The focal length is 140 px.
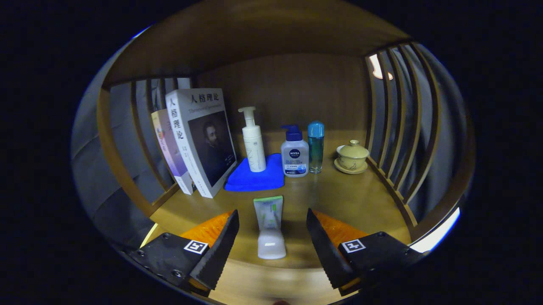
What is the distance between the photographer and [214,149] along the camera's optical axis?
0.296 m

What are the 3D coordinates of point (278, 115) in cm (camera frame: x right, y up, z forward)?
(0.8, 13.8, 37.0)

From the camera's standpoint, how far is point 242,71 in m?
0.319

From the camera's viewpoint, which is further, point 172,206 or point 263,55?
point 263,55

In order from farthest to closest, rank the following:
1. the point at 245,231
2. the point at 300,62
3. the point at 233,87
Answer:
the point at 233,87
the point at 300,62
the point at 245,231

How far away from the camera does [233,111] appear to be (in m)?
0.381

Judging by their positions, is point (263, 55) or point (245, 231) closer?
point (245, 231)

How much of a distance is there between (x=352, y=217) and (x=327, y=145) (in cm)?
25.3

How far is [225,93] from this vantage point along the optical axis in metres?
0.357

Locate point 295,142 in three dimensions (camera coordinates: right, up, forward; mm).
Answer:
(41, 36, 283)

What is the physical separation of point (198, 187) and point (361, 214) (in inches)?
13.23

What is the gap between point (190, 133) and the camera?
22.1cm

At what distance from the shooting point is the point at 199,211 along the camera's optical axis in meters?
0.243

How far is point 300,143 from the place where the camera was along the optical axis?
284mm

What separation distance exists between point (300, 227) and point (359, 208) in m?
0.117

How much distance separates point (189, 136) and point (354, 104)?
40.6 cm

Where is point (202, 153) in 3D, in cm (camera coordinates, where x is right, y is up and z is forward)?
(-14.8, 1.1, 25.8)

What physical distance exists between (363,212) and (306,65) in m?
0.414

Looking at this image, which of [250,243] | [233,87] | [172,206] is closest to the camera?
[250,243]

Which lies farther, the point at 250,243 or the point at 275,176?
the point at 275,176

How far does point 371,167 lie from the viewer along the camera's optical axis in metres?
0.314

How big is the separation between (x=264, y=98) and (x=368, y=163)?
0.361m

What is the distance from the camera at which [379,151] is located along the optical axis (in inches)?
10.89
